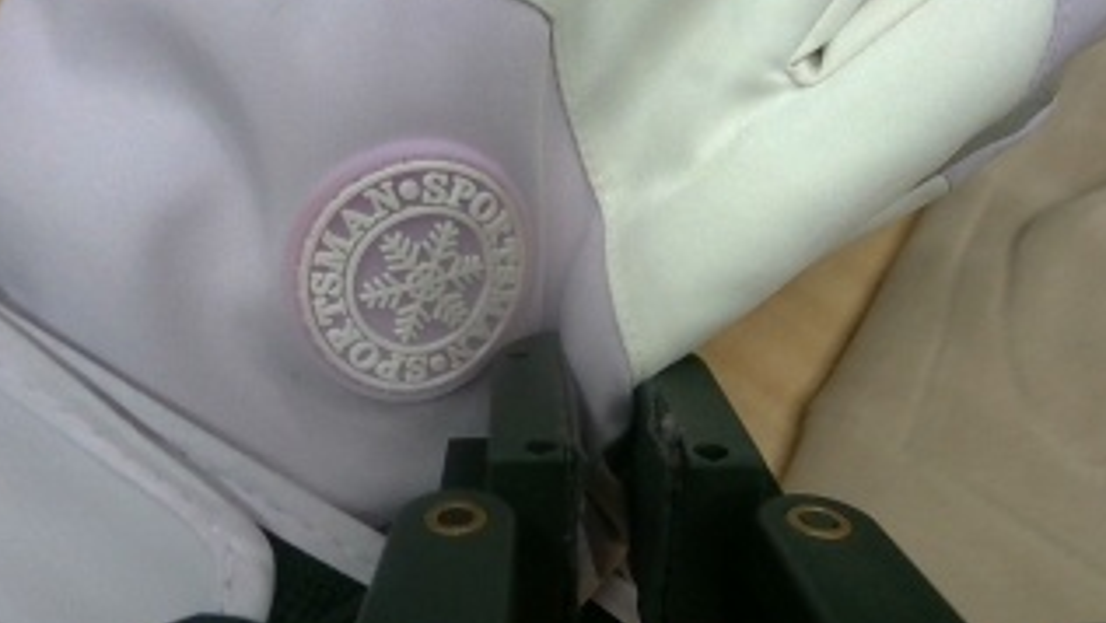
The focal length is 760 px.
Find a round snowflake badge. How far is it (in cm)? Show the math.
Pixel: (411, 253)
Opposite edges: (411, 162), (411, 397)
Size in pixels = 397 - 162 = 235 px
Physical size ≈ 2.8 cm
Distance = focal length × physical size / size in pixels = 760 × 2.8 / 235 = 9.1 cm
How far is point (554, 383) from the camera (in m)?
0.090
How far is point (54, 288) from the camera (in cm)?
8.9
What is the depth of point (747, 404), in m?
0.154
